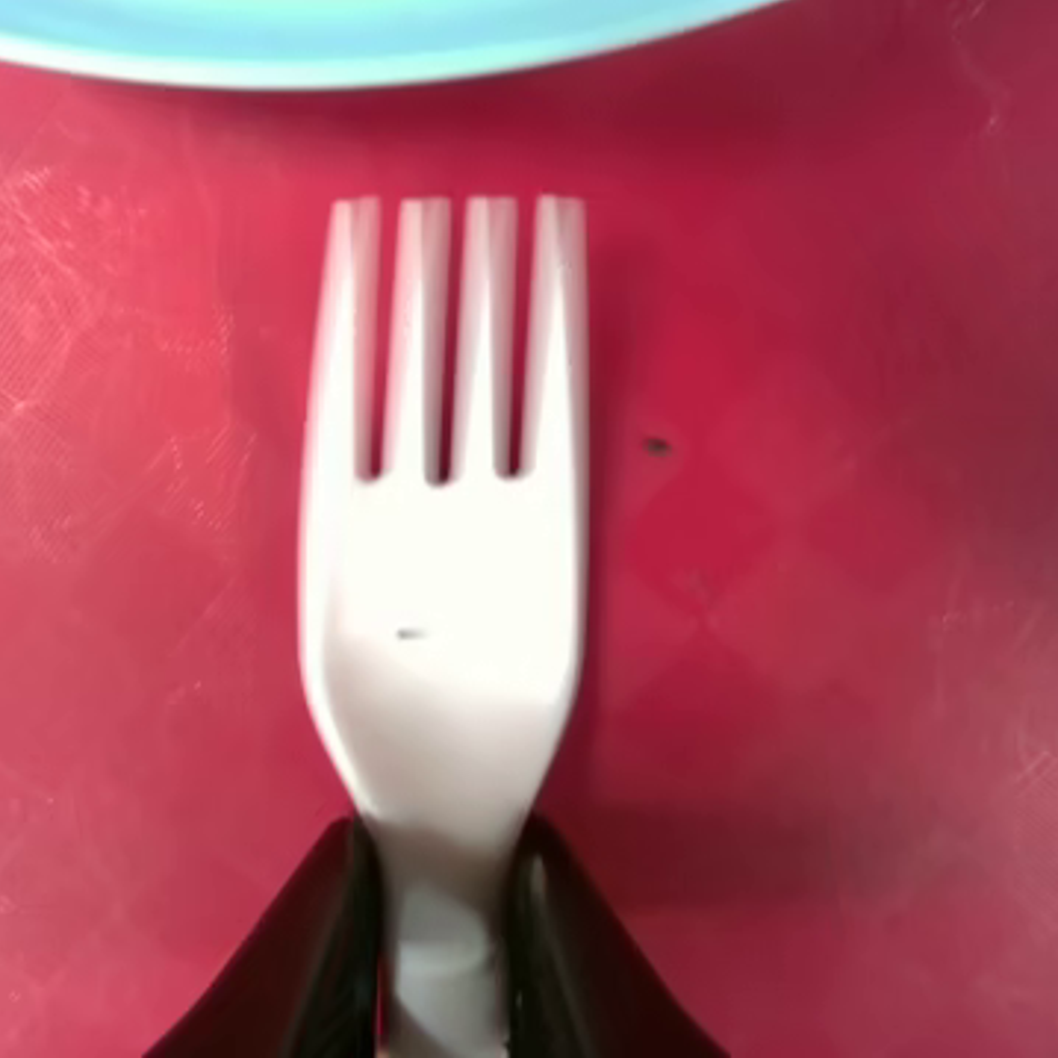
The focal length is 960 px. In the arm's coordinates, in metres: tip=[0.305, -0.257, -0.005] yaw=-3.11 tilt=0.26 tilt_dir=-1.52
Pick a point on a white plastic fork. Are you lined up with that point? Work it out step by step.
White plastic fork: pixel (443, 558)
Spot straight below the gripper: (439, 868)
Error right in the picture ≈ 0.000 m
Error up in the picture ≈ 0.033 m
Picture right, in the arm's axes = (cos(yaw), sin(yaw)) = (cos(-3.11), sin(-3.11)) = (-1.000, -0.032)
Picture up, in the arm's axes = (-sin(yaw), cos(yaw)) = (0.032, -1.000)
Move = error right × picture right + error up × picture up = 0.000 × (-1.000, -0.032) + 0.033 × (0.032, -1.000) = (0.001, -0.033) m
Target = tip + move = (0.305, -0.257) + (0.001, -0.033) = (0.306, -0.290) m
Distance to move = √(0.001² + (-0.033)²) = 0.033 m
Lined up (within 0.02 m)? 0.033 ≥ 0.02, so no
